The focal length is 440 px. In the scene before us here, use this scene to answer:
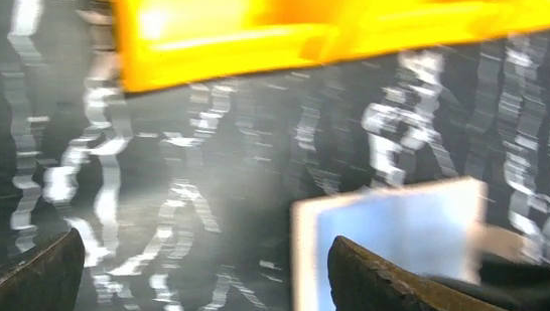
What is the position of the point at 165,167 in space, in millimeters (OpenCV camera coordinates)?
(-66, 7, 257)

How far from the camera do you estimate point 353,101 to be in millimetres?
311

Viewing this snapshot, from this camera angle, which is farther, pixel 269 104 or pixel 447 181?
pixel 447 181

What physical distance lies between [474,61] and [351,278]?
0.282 metres

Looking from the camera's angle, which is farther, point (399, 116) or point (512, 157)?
point (512, 157)

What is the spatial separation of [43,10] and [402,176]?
0.262 metres

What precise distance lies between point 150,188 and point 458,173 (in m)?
0.242

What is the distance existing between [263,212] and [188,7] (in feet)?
0.445

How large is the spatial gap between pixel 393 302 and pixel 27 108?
0.683 ft

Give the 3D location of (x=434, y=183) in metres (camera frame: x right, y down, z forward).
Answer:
(0.120, 0.022, 0.353)

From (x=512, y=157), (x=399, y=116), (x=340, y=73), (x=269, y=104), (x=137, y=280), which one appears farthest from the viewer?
(x=512, y=157)

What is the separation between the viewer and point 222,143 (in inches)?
10.70

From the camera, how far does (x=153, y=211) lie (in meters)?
0.257

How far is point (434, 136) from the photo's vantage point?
0.347 m

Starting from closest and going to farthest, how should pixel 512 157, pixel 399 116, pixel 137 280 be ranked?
1. pixel 137 280
2. pixel 399 116
3. pixel 512 157

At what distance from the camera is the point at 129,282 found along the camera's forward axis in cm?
25.5

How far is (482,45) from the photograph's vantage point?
1.168 feet

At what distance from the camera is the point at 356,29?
0.247m

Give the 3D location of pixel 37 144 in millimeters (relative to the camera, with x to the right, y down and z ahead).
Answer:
(-130, -7, 223)

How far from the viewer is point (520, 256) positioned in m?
0.407

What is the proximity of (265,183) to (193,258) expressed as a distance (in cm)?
6.7

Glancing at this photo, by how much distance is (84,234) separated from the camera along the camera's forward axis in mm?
239

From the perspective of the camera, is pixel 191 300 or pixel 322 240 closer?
pixel 191 300
